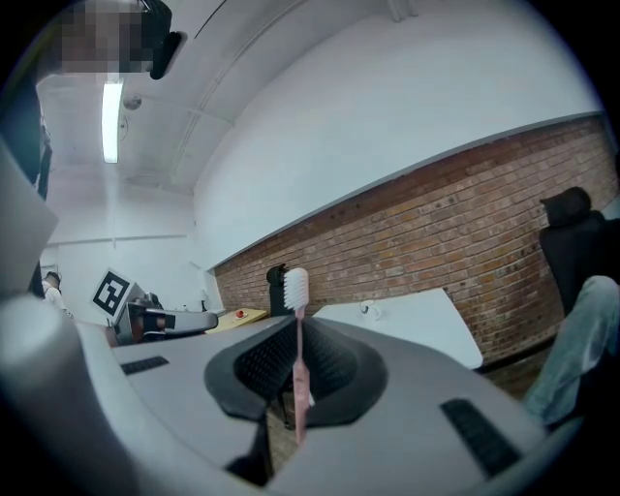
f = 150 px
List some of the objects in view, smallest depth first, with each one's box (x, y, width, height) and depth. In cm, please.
white mug: [359, 299, 23, 22], 61.6 cm
black office chair: [266, 264, 28, 166], 111.6 cm

